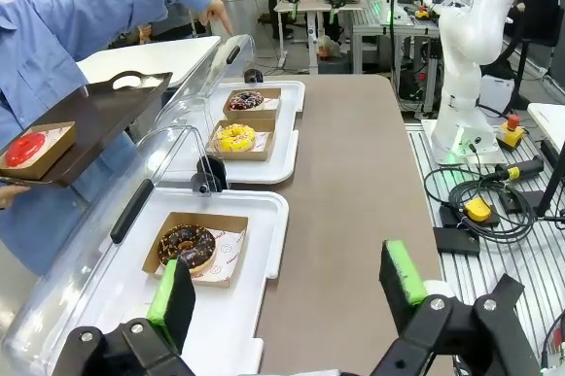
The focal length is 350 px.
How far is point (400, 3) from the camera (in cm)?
258.7
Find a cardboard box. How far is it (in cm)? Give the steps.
Position in the image: (261, 125)
Opposite edges: (209, 139), (272, 139)
Span in the image = 272 - 209 = 63 px
True span ≈ 14.3 cm
Distance = focal length · true span / span in the image = 350 · 14.3 / 63 = 79.4 cm
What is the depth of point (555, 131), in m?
0.80
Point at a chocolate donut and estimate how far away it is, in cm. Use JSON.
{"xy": [190, 241], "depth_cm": 54.4}
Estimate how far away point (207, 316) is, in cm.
45.1
